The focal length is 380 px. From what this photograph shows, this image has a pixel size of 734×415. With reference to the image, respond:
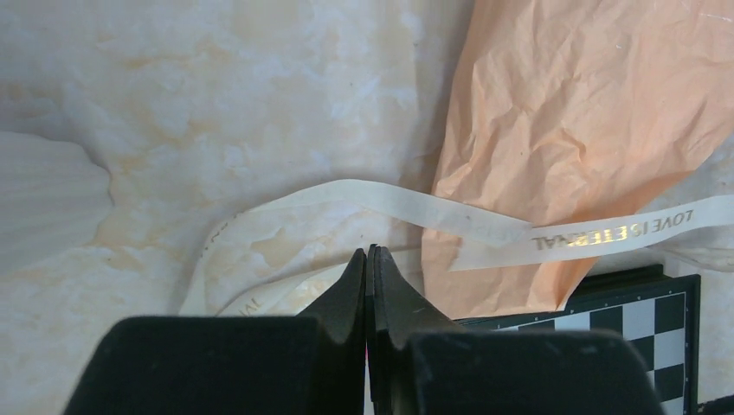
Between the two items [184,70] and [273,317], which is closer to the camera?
[273,317]

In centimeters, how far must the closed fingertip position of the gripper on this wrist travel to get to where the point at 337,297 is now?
5.7

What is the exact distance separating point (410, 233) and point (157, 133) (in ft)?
0.695

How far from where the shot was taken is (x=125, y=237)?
0.275 metres

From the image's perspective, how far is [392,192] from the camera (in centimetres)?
29.0

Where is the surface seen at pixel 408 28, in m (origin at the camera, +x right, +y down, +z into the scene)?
(0.029, -0.147, 0.304)

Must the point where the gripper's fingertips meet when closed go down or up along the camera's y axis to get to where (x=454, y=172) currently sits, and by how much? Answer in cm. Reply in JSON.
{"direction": "up", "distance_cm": 4.5}

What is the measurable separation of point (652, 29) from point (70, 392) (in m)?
0.468

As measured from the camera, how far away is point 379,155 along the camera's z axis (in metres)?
0.310

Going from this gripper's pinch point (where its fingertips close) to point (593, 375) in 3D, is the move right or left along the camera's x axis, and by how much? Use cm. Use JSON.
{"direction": "right", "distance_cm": 1.8}

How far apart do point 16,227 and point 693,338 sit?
52.6cm

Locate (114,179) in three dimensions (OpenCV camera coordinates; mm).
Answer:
(-188, -21, 270)

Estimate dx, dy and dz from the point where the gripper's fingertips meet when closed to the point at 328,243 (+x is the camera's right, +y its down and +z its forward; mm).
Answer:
(-37, 10, 159)

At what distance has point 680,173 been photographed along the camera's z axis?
0.257 metres

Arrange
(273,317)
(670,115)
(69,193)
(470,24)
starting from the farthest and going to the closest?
(470,24) > (670,115) > (69,193) > (273,317)

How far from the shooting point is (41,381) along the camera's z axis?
273 millimetres

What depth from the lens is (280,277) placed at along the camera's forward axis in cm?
30.3

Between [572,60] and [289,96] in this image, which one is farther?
[289,96]

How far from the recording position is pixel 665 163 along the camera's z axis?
0.264 meters

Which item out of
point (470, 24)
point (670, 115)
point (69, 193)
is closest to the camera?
point (69, 193)

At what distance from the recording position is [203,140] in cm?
28.0

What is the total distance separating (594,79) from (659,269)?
25.6 centimetres

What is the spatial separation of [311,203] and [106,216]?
149 mm

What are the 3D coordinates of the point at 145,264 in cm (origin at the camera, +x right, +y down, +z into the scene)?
(-17.2, 4.3, 28.0)

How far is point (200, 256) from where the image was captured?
28.8 centimetres

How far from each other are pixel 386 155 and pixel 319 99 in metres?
0.069

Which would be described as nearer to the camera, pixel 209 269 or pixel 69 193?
pixel 69 193
